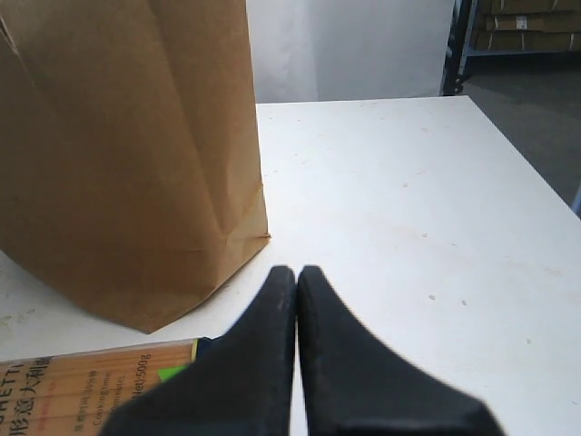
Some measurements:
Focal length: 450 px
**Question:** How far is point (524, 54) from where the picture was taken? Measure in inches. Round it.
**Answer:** 121 in.

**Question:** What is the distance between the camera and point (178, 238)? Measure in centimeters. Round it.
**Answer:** 30 cm.

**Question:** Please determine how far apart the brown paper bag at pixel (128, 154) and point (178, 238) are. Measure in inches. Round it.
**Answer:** 3 in.

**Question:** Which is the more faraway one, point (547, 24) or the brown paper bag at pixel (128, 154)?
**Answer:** Point (547, 24).

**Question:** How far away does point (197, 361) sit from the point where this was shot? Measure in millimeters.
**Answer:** 72 mm.

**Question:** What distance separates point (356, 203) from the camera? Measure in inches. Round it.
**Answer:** 18 in.

